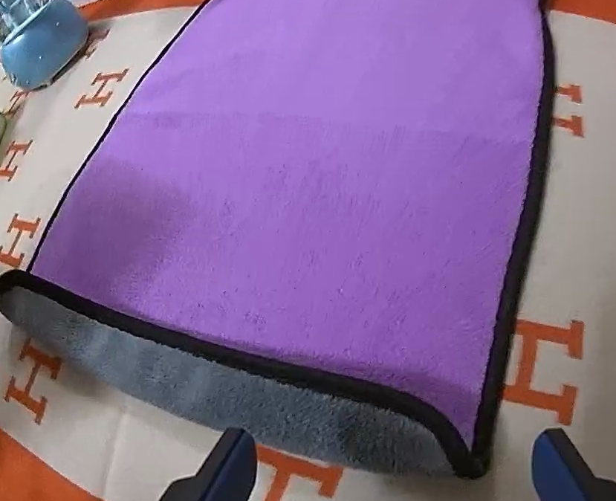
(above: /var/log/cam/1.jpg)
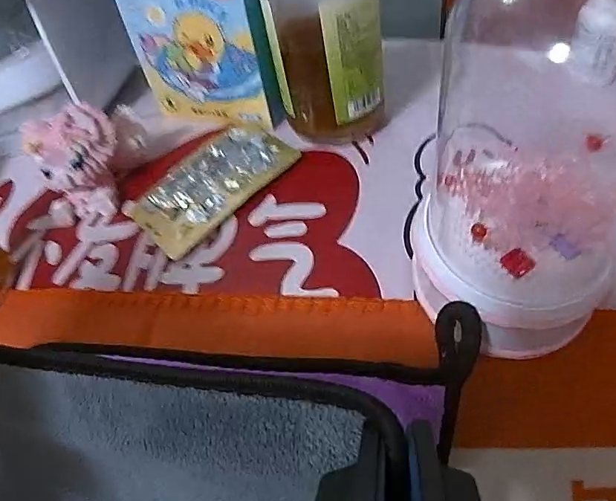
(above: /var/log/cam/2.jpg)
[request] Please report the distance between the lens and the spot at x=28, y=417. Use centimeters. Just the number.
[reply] 20.1
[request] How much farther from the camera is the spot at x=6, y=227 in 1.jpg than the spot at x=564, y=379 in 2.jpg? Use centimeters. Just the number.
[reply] 11.8
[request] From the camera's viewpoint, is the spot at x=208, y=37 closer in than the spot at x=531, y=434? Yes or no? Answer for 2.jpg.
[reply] no
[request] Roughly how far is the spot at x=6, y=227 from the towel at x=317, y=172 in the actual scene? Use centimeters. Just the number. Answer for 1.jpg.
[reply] 26.6
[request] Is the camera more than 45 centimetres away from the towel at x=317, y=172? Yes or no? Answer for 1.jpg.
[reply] no
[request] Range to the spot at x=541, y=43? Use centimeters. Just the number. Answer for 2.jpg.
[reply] 11.3
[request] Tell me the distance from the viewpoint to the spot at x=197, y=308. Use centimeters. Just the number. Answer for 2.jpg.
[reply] 26.0
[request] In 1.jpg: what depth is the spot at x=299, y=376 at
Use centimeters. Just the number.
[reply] 16.3
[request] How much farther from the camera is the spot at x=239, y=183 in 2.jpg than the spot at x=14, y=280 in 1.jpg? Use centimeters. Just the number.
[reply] 7.7
